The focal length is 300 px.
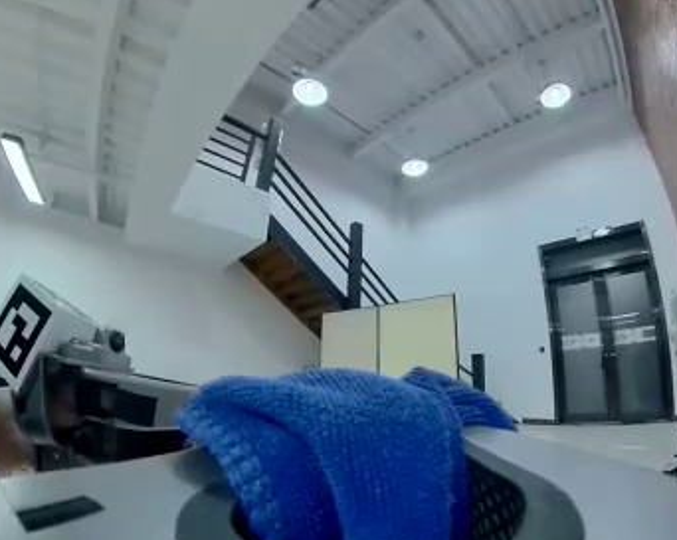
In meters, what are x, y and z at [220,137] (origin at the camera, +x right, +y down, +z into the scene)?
(-1.516, -1.657, 3.559)

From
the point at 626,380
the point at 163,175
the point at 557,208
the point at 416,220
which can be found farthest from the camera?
the point at 416,220

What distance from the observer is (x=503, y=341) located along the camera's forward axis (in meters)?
4.834

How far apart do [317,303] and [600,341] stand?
460.7 centimetres

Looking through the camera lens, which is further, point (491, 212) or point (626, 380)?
point (491, 212)

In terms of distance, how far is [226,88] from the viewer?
4.688ft

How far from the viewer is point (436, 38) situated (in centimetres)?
395.1

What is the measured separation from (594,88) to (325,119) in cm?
548.7

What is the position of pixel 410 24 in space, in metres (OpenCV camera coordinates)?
(0.996, -3.848, 3.799)

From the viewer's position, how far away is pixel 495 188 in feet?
18.084

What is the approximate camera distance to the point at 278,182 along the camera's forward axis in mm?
4322

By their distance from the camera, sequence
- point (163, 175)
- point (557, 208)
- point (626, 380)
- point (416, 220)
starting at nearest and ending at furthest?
point (163, 175) → point (626, 380) → point (557, 208) → point (416, 220)

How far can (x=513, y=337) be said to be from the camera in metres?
4.710

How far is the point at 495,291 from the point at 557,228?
5.405 feet

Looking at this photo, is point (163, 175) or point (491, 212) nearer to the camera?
point (163, 175)

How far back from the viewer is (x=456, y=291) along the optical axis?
577.7 cm

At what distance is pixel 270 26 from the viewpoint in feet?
3.577

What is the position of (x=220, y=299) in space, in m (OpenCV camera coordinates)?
(-1.688, 0.418, 4.210)

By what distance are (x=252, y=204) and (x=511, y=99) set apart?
17.028ft

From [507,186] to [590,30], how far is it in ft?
10.602

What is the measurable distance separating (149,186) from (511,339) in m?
5.627

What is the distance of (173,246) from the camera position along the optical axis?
3601mm

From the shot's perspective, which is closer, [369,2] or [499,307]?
[369,2]
